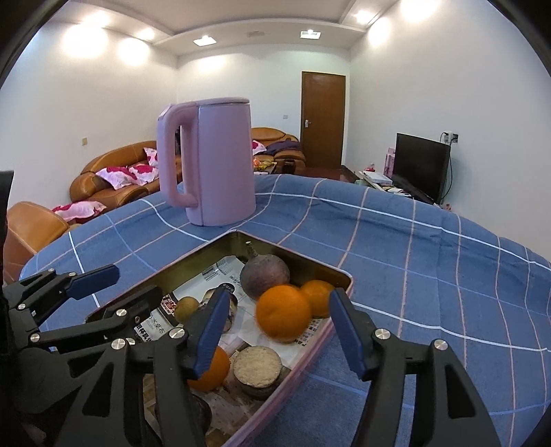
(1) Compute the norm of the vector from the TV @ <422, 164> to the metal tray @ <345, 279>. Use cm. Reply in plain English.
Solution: Straight-line distance, the TV @ <422, 164> to the metal tray @ <345, 279>: 169.8 centimeters.
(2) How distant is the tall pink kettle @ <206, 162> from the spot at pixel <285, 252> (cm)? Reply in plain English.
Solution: The straight-line distance between the spot at pixel <285, 252> and the tall pink kettle @ <206, 162> is 19.7 centimeters.
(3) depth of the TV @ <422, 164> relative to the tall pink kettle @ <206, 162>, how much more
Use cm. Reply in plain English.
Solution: In this image, the TV @ <422, 164> is behind the tall pink kettle @ <206, 162> by roughly 102.6 centimeters.
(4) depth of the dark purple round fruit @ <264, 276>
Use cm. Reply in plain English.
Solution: The photo places the dark purple round fruit @ <264, 276> at a depth of 18.6 centimeters.
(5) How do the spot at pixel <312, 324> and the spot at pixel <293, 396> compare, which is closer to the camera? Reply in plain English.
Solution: Of the spot at pixel <312, 324> and the spot at pixel <293, 396>, the lower depth value goes to the spot at pixel <293, 396>.
